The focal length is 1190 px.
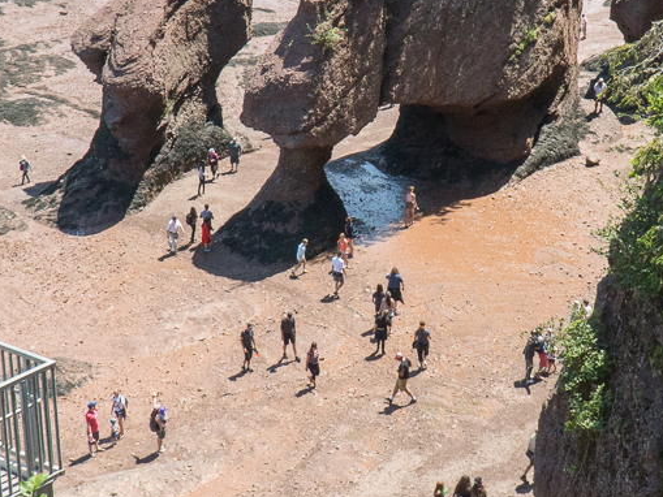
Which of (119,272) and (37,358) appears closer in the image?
(37,358)

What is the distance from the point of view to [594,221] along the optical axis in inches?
1133

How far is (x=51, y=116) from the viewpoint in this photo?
37.3 metres

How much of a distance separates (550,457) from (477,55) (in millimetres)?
15759

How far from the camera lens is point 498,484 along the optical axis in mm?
20289

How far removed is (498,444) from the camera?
2142 cm

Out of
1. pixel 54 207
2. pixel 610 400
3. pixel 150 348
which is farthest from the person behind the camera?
pixel 54 207

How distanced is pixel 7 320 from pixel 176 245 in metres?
4.35

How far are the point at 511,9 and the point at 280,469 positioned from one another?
13757 millimetres

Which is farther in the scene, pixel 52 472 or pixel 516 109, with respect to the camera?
pixel 516 109

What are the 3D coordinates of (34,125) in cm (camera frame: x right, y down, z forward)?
(-903, -379, 3664)

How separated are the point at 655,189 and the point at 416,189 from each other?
17794mm

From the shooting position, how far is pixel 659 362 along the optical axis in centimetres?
1332

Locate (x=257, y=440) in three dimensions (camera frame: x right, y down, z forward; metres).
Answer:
(-1.33, 3.47, 22.09)

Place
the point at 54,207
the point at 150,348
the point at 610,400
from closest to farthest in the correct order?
1. the point at 610,400
2. the point at 150,348
3. the point at 54,207

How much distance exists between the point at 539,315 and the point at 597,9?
81.5 ft

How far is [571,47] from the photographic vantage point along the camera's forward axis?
31303mm

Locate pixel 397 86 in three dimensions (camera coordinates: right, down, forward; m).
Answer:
(1.65, -4.01, 29.04)

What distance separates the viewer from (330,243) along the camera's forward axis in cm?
2838

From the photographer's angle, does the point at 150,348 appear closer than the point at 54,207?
Yes

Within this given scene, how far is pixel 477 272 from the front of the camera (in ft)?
89.0

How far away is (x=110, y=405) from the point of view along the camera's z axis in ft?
76.7

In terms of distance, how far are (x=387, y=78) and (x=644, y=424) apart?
1672 cm
